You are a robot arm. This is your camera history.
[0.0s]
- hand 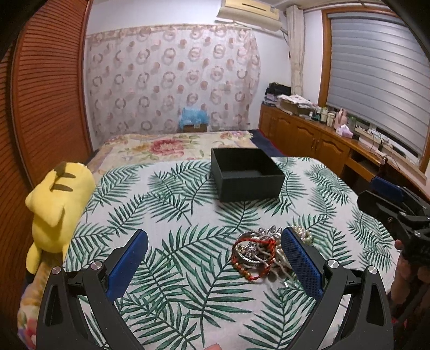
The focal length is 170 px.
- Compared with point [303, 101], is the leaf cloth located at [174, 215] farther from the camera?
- no
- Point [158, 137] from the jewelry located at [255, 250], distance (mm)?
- 1344 millimeters
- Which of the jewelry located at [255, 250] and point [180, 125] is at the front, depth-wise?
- the jewelry located at [255, 250]
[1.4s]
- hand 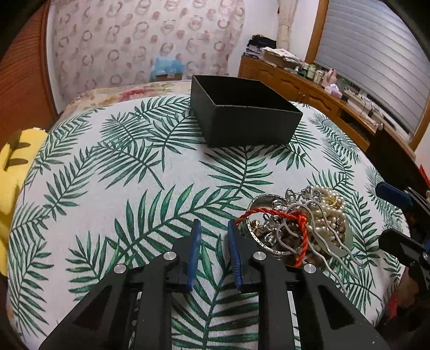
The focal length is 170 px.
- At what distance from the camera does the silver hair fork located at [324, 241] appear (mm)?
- 108 millimeters
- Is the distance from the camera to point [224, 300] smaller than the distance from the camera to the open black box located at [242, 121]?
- yes
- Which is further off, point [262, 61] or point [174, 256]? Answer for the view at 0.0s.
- point [262, 61]
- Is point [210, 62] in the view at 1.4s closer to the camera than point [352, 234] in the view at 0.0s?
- no
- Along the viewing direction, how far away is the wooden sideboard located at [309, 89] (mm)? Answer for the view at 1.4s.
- 1097 millimeters
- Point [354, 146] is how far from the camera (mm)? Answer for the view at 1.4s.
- 301 millimeters
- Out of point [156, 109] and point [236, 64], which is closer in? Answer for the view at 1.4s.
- point [156, 109]
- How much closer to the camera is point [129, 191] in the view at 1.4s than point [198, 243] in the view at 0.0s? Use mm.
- 94 millimeters
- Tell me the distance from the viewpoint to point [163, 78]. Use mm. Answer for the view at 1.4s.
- 1478 millimeters
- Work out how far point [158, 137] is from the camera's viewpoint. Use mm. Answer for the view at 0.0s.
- 1340 millimeters
